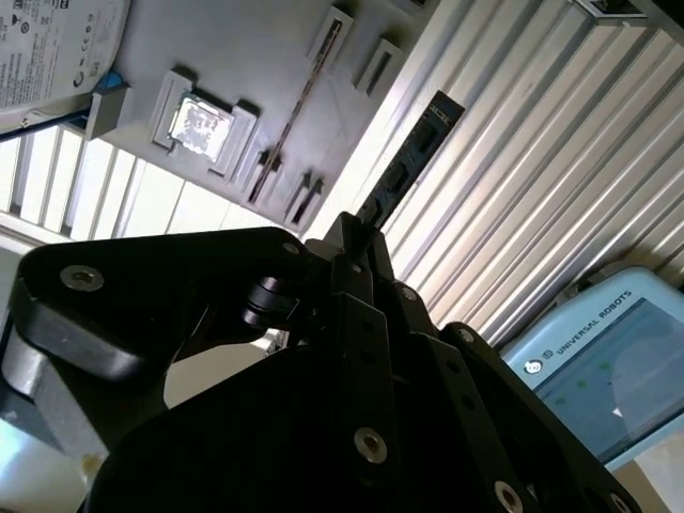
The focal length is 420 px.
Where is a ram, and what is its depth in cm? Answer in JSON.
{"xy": [412, 161], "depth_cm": 12.8}
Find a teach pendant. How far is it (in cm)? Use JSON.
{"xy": [599, 363], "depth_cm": 39.0}
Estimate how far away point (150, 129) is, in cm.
29.7
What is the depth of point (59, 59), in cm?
22.1
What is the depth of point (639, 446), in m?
0.448
